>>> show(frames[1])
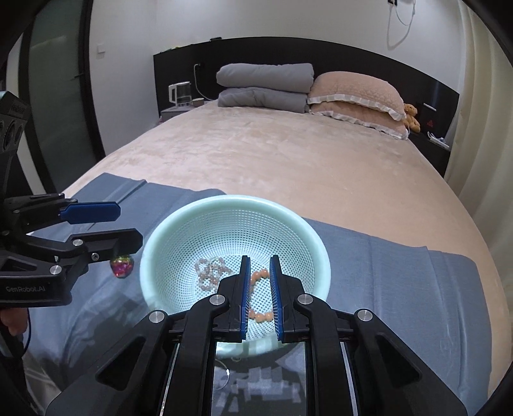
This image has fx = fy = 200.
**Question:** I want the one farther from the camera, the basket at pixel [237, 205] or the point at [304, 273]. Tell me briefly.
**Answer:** That's the basket at pixel [237, 205].

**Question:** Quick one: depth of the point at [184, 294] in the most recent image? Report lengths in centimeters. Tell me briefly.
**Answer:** The depth is 23.0 cm.

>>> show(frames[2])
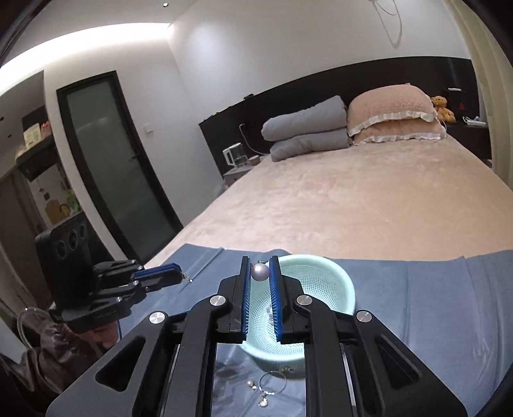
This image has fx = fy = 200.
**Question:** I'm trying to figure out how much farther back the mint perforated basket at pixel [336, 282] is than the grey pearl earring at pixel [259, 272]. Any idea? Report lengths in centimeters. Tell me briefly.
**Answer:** Looks like 18.1 cm.

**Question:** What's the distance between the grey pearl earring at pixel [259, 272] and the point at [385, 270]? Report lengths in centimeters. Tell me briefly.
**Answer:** My estimate is 34.0 cm.

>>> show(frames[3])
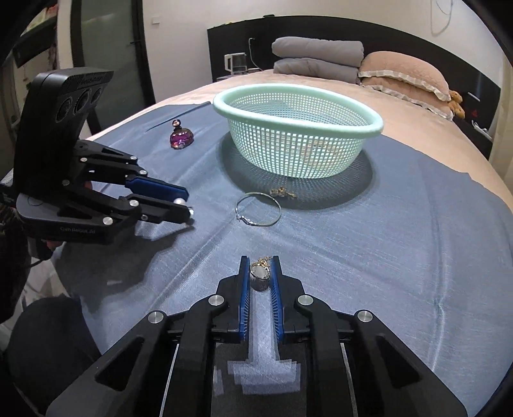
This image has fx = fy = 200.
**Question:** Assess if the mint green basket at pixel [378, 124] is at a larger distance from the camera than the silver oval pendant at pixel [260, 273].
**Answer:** Yes

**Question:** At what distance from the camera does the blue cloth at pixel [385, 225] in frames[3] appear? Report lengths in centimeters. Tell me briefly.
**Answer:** About 16.1 cm from the camera.

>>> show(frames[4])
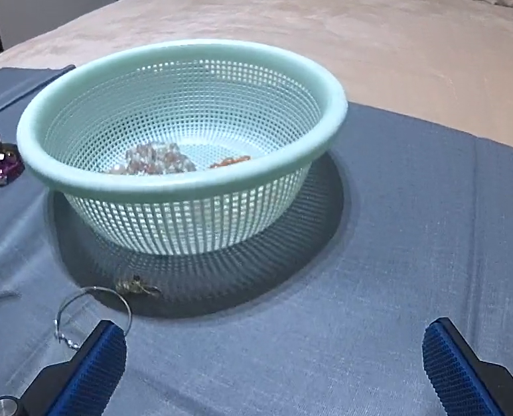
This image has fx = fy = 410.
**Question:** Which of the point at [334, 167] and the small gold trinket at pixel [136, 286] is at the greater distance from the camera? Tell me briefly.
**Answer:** The farther one is the point at [334, 167].

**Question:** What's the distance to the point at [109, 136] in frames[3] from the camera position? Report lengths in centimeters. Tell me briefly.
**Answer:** That's 41.3 cm.

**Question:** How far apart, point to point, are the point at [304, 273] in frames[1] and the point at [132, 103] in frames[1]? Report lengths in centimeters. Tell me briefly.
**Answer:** I'd say 213.2 cm.

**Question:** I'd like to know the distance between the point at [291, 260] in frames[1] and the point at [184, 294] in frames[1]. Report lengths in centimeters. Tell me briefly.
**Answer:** It's about 14.9 cm.

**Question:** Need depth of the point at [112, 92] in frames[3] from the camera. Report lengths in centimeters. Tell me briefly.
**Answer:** The point at [112, 92] in frames[3] sits about 107.0 cm away.

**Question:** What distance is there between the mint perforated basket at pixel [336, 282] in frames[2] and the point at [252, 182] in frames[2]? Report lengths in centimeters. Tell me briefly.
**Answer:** About 93.7 cm, straight-line.

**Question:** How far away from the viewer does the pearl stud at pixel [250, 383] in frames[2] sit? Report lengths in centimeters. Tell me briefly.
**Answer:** 23.5 cm from the camera.

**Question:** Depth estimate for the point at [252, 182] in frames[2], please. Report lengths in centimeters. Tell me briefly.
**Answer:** I'd estimate 117.1 cm.

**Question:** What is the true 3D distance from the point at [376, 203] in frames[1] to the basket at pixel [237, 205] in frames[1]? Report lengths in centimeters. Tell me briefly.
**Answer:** About 32.9 cm.

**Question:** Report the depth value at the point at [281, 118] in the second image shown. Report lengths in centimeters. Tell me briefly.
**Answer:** 128.5 cm from the camera.

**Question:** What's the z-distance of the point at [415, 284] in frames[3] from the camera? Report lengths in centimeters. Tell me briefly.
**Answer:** About 11.4 cm.

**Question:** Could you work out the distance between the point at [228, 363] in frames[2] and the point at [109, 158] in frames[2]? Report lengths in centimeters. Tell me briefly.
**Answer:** That's roughly 183.5 cm.

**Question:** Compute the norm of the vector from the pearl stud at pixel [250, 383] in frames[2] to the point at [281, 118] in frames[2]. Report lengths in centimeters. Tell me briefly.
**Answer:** That's roughly 143.7 cm.

